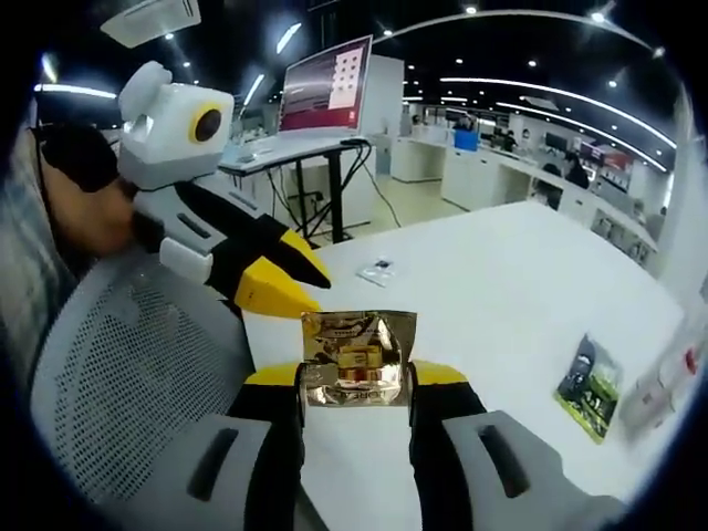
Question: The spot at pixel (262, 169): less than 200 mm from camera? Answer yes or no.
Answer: no

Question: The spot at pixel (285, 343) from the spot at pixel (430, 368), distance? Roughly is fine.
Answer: 198 mm

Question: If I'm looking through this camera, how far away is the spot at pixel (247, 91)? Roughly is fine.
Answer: 3635 mm

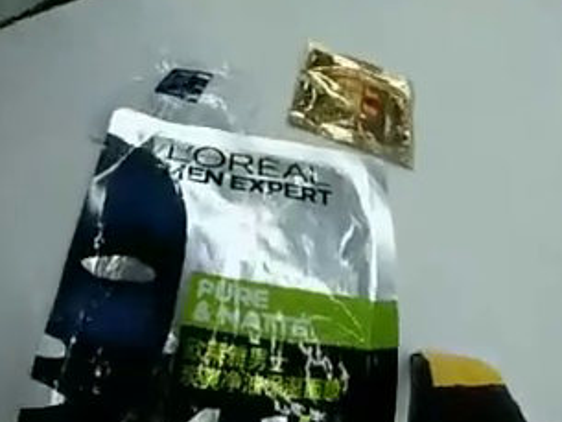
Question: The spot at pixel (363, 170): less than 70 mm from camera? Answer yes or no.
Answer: no

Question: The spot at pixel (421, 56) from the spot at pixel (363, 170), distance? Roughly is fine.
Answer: 117 mm

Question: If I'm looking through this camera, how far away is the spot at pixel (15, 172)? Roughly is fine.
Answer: 129 mm

